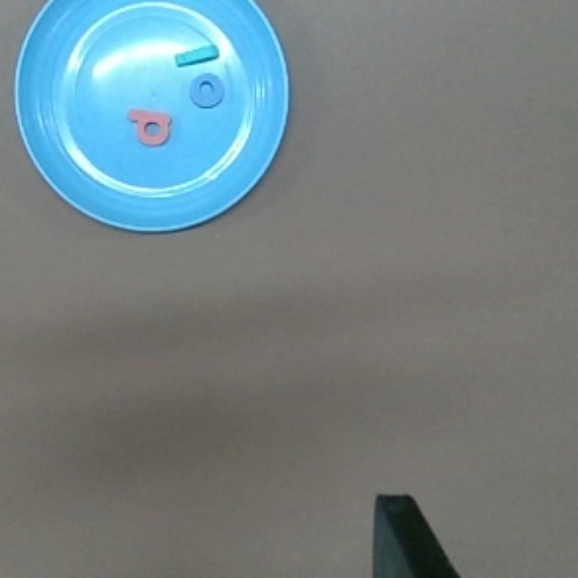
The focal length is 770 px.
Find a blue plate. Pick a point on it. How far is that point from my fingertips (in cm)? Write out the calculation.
Where the fingertips would meet: pixel (151, 512), depth ≈ 16.4 cm
Blue plate: pixel (150, 87), depth ≈ 56.9 cm
Forward = object depth - fingertip depth = 56.9 - 16.4 = 40.5 cm
Right of the fingertips ≈ -2.6 cm
Down from the fingertips ≈ -16.3 cm
Distance = sqrt(forward^2 + right^2 + down^2) = sqrt(40.5^2 + (-2.6)^2 + (-16.3)^2) = 43.7 cm
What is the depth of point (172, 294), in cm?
59.3
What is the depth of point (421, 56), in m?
0.57
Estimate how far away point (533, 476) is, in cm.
61.0
